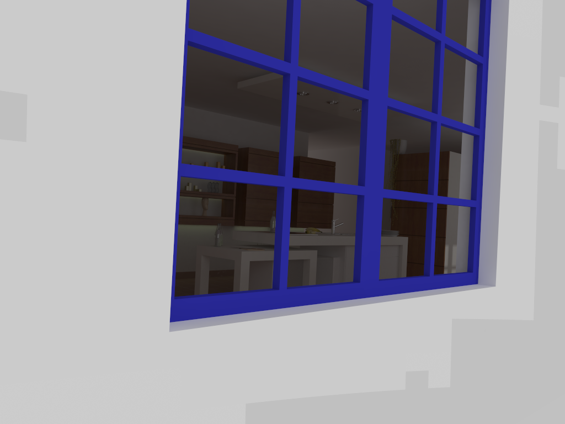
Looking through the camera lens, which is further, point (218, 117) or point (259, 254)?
point (218, 117)

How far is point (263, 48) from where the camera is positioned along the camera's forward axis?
4446 mm

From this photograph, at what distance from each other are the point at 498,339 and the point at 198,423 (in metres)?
1.66

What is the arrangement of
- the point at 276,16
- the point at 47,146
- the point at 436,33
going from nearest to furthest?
the point at 47,146
the point at 436,33
the point at 276,16

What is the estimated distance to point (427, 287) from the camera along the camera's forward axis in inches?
79.5

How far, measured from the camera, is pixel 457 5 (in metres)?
3.37

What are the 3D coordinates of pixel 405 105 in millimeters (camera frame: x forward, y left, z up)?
(1876, -473, 409)

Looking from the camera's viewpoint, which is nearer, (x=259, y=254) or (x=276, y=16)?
(x=276, y=16)

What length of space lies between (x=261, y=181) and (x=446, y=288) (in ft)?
3.70

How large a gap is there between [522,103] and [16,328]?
237 centimetres

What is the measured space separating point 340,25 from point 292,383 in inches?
124

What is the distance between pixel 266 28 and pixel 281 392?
3.29 m

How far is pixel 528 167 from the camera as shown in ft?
8.16

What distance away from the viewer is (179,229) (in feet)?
23.2

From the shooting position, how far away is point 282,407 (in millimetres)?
1361

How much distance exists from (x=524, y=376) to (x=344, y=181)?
7.97 metres

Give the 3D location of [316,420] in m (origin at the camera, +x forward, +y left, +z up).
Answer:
(1.46, -0.10, -0.62)

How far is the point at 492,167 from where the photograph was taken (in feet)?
7.54

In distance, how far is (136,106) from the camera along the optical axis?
1.04 metres

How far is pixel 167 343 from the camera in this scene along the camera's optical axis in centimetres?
111

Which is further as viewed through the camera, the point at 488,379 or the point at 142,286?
the point at 488,379

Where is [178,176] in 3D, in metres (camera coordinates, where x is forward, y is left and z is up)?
(1.21, 0.26, 0.09)

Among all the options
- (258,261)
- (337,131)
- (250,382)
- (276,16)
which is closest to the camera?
(250,382)
